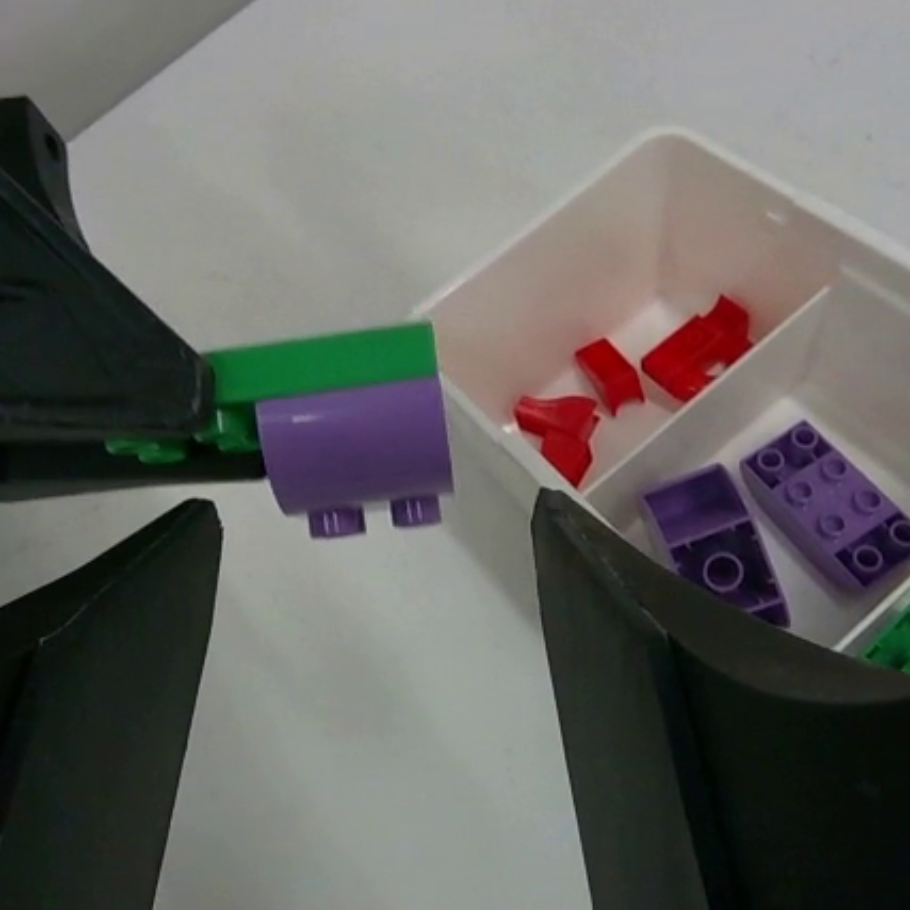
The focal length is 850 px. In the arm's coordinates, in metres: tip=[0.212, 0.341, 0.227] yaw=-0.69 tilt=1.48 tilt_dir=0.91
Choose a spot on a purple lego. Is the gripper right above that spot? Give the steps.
Purple lego: at (819, 499)
Where the gripper would land: (375, 513)
Gap right in the image ~ 0.116 m
Gap up in the image ~ 0.073 m
Image right, in the arm's axes = (cos(yaw), sin(yaw)) = (cos(-0.69), sin(-0.69)) = (0.771, -0.637)
Image up, in the arm's axes = (-sin(yaw), cos(yaw)) = (0.637, 0.771)
Move = gap right * image right + gap up * image up = 0.116 * (0.771, -0.637) + 0.073 * (0.637, 0.771) = (0.136, -0.018) m
Target = tip + move = (0.212, 0.341) + (0.136, -0.018) = (0.348, 0.323) m
Length of the move = sqrt(0.136**2 + (-0.018)**2) = 0.137 m
Lined up (within 0.02 m)? 0.137 >= 0.02, so no
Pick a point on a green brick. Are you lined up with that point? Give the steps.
Green brick: at (256, 376)
Where the gripper would land: (375, 513)
Gap right in the image ~ -0.015 m
Gap up in the image ~ 0.016 m
Image right, in the arm's axes = (cos(yaw), sin(yaw)) = (cos(-0.69), sin(-0.69)) = (0.771, -0.637)
Image up, in the arm's axes = (-sin(yaw), cos(yaw)) = (0.637, 0.771)
Move = gap right * image right + gap up * image up = -0.015 * (0.771, -0.637) + 0.016 * (0.637, 0.771) = (-0.001, 0.022) m
Target = tip + move = (0.212, 0.341) + (-0.001, 0.022) = (0.211, 0.363) m
Length of the move = sqrt((-0.001)**2 + 0.022**2) = 0.022 m
Lined up (within 0.02 m)? 0.022 >= 0.02, so no
